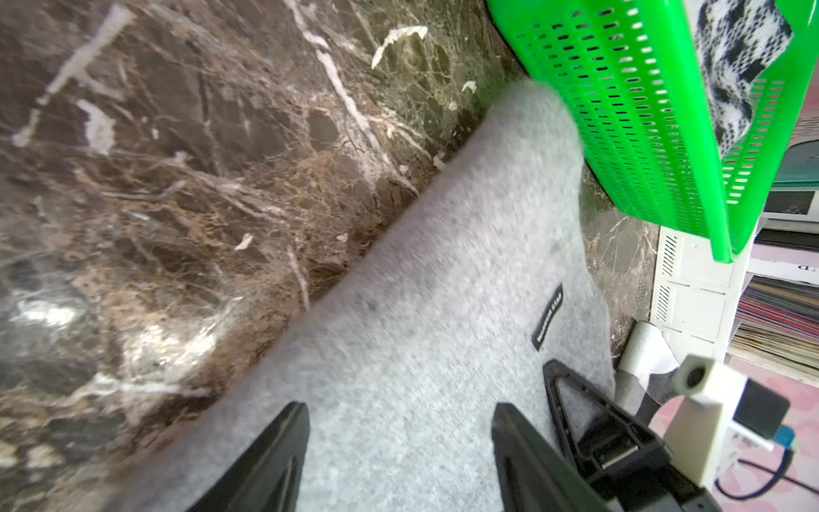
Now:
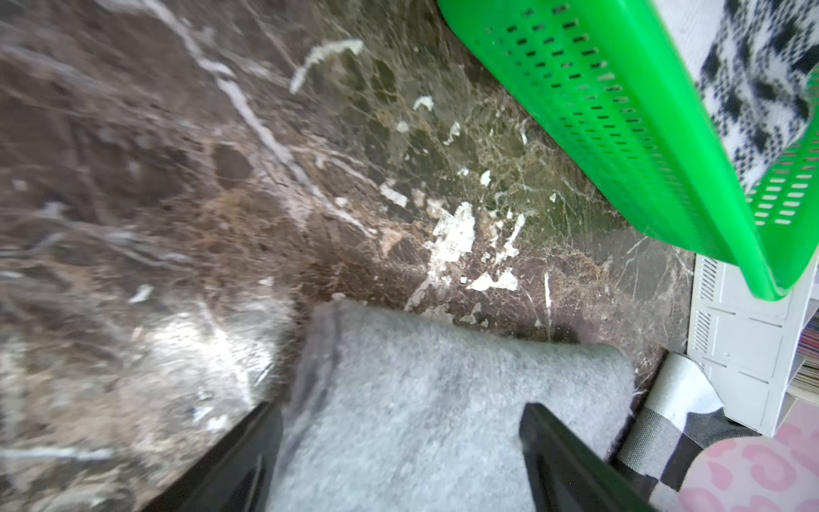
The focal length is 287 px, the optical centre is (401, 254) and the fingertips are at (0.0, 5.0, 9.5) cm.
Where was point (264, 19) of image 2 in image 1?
[355, 1]
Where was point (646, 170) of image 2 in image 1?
[643, 152]
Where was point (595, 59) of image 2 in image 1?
[623, 55]
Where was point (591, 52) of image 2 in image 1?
[621, 49]
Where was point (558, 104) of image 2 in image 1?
[580, 93]
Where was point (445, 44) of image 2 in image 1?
[488, 36]
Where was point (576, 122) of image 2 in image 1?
[592, 109]
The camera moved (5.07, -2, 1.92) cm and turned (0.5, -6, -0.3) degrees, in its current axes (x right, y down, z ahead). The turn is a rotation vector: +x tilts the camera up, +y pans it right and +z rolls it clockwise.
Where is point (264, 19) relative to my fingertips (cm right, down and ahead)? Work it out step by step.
In image 1: (355, 1)
Lens distortion: small
Corrected for the turn = (355, 1) rotated by (-0.5, 6, 0.3) degrees = (387, 8)
Parallax in x = 387 − 264 = 123 px
Pixels from centre = 387 − 401 = -14 px
Depth = (focal length × move right − pixels from centre × move ahead) ÷ parallax = (287 × 5.07 − (-14) × 1.92) ÷ 123 = (1455.09 − (-26.88)) ÷ 123 = 1481.97 ÷ 123 = 12.0 cm
Right of the camera ≈ -5.8 cm
Down from the camera ≈ -9.2 cm
Offset = (right, down, depth) − fingertips = (-5.8, -9.2, 12.0) − (0.0, 5.0, 9.5) = (-5.8, -14.2, 2.5) cm
Between the fingers? no
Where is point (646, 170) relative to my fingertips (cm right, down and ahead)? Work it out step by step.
In image 1: (643, 152)
Lens distortion: small
Corrected for the turn = (643, 152) rotated by (-0.5, 6, 0.3) degrees = (699, 146)
Parallax in x = 699 − 646 = 53 px
Pixels from centre = 699 − 401 = 298 px
Depth = (focal length × move right − pixels from centre × move ahead) ÷ parallax = (287 × 5.07 − 298 × 1.92) ÷ 53 = (1455.09 − 572.16) ÷ 53 = 882.93 ÷ 53 = 16.7 cm
Right of the camera ≈ 14.3 cm
Down from the camera ≈ -4.6 cm
Offset = (right, down, depth) − fingertips = (14.3, -4.6, 16.7) − (0.0, 5.0, 9.5) = (14.3, -9.6, 7.2) cm
Between the fingers? no
